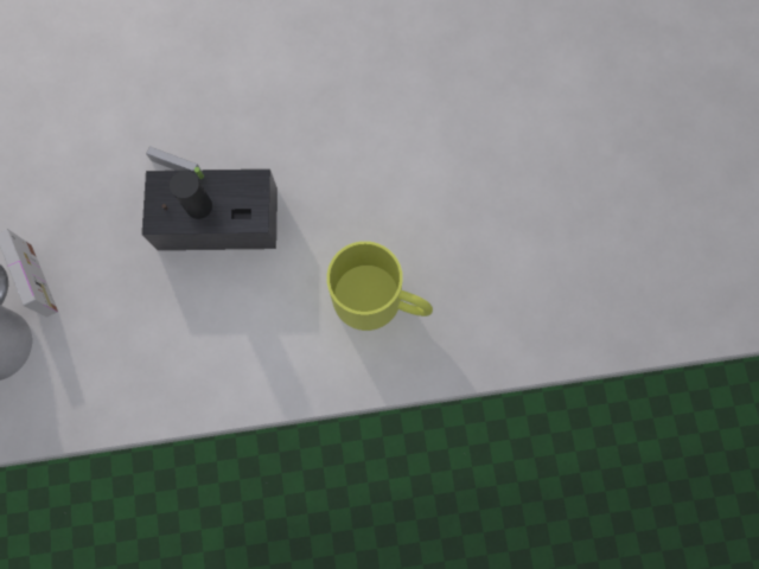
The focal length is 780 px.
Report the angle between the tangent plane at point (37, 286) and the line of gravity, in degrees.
0°.

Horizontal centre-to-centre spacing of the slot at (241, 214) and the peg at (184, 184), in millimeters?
46 mm.

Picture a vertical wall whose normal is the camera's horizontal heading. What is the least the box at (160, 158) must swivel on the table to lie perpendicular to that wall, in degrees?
67°.

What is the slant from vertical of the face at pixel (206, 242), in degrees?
0°.

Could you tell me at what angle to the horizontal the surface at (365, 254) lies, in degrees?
90°.

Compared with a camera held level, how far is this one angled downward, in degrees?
76°.

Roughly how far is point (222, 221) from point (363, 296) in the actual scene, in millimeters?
172 mm.

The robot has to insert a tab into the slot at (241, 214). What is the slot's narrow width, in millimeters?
12 mm.

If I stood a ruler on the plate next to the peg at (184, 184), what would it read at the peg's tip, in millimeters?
63 mm.

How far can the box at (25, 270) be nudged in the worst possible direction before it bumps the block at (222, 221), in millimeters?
124 mm.

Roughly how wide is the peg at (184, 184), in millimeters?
29 mm.

